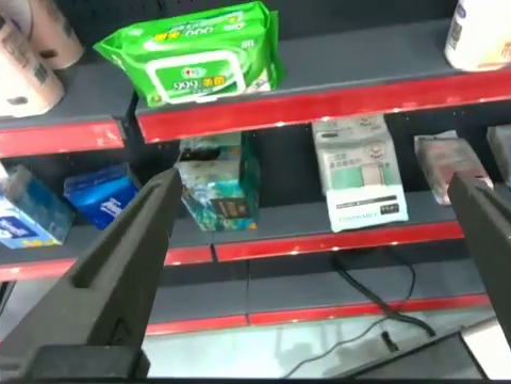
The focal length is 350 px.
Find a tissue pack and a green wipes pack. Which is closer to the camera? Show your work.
Tissue pack: pixel (101, 191), depth ≈ 74.3 cm
Green wipes pack: pixel (198, 58), depth ≈ 41.5 cm
Depths: 41.5 < 74.3
Answer: green wipes pack
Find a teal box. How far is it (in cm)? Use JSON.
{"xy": [11, 207], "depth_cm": 70.2}
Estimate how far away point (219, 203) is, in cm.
71.3
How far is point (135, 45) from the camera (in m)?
0.41
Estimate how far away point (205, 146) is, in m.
0.72
